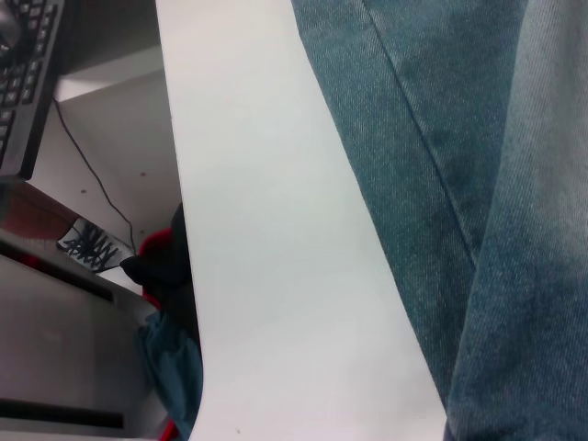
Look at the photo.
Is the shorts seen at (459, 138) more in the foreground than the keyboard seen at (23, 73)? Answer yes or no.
Yes.
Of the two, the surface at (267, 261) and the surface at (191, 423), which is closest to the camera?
The surface at (267, 261).
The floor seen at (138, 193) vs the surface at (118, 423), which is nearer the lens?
The surface at (118, 423).
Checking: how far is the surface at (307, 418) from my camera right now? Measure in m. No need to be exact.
Around 0.22m.
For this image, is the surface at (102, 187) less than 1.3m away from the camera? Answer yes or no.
Yes.
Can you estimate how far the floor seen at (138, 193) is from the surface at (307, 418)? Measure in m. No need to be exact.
Around 0.69m.
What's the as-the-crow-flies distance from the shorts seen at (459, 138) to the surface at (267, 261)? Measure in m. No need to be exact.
Around 0.10m.
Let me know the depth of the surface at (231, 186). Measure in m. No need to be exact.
Around 0.28m.
